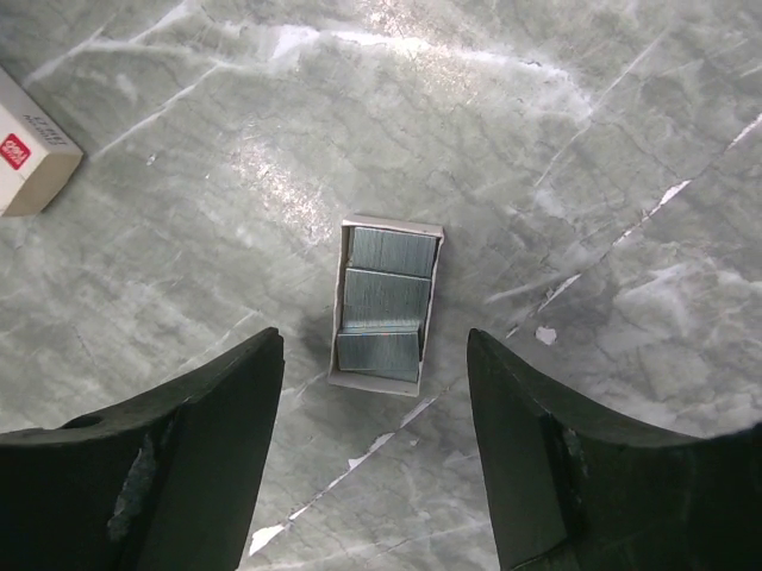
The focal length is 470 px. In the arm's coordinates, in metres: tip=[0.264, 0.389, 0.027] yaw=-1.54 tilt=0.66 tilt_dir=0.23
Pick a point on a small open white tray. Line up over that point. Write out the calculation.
Small open white tray: pixel (383, 302)
Spot straight below the gripper: (377, 332)
Gap right in the image: about 0.002 m
Gap up in the image: about 0.010 m
Image right, in the arm's axes = (cos(yaw), sin(yaw)) = (cos(-1.54), sin(-1.54)) = (0.031, -1.000)
Image up, in the arm's axes = (-sin(yaw), cos(yaw)) = (1.000, 0.031)
Move = gap right * image right + gap up * image up = 0.002 * (0.031, -1.000) + 0.010 * (1.000, 0.031) = (0.010, -0.002) m
New position = tip + move = (0.264, 0.389) + (0.010, -0.002) = (0.274, 0.387) m
Length of the move = sqrt(0.010^2 + (-0.002)^2) = 0.010 m
Already lined up (within 0.02 m)? 0.010 < 0.02, so yes
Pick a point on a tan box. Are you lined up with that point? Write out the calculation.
Tan box: pixel (30, 142)
Spot straight below the gripper: (377, 332)
Gap right in the image: about -0.103 m
Gap up in the image: about 0.062 m
Image right, in the arm's axes = (cos(yaw), sin(yaw)) = (cos(-1.54), sin(-1.54)) = (0.031, -1.000)
Image up, in the arm's axes = (-sin(yaw), cos(yaw)) = (1.000, 0.031)
Move = gap right * image right + gap up * image up = -0.103 * (0.031, -1.000) + 0.062 * (1.000, 0.031) = (0.059, 0.105) m
New position = tip + move = (0.264, 0.389) + (0.059, 0.105) = (0.323, 0.494) m
Length of the move = sqrt(0.059^2 + 0.105^2) = 0.120 m
Lined up (within 0.02 m)? 0.120 >= 0.02, so no
